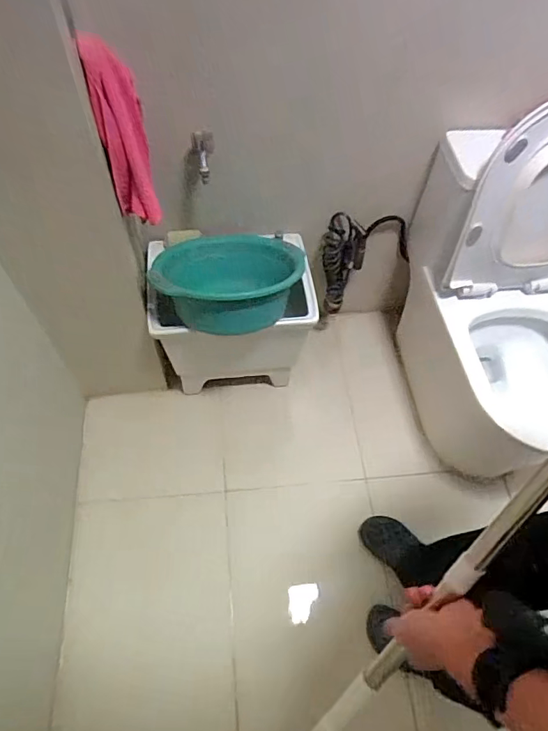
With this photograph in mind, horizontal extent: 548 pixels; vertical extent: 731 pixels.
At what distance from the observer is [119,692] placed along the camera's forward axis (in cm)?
116.9

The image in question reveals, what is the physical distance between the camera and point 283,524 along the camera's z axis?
51.48 inches

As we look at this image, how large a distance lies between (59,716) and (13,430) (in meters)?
0.69

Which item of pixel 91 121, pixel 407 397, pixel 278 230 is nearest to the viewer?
pixel 91 121

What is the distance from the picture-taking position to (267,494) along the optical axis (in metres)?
1.29

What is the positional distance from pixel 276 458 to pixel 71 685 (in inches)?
29.46

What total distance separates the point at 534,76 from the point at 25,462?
148.2 cm

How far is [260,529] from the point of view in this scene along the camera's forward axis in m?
1.30

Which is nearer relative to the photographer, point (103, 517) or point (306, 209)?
point (306, 209)

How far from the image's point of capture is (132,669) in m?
1.21

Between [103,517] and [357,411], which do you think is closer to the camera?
[103,517]

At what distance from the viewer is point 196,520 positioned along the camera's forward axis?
4.183 ft

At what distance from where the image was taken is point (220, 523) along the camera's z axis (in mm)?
1285

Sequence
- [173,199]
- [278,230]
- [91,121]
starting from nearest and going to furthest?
[91,121] < [173,199] < [278,230]

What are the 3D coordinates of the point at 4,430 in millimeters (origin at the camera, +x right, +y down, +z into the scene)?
(-701, 168, 1206)

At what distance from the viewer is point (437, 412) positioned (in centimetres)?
139.3

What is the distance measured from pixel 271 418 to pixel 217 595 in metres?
0.52

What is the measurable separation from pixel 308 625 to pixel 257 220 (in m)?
1.11

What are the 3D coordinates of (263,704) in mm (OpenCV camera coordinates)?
(-28, 900, 1233)

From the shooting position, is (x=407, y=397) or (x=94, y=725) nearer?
(x=94, y=725)

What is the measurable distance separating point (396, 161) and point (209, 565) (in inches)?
44.83

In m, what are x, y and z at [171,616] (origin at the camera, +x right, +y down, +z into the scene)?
(-0.280, 0.688, 1.270)

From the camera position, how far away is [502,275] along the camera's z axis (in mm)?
1106
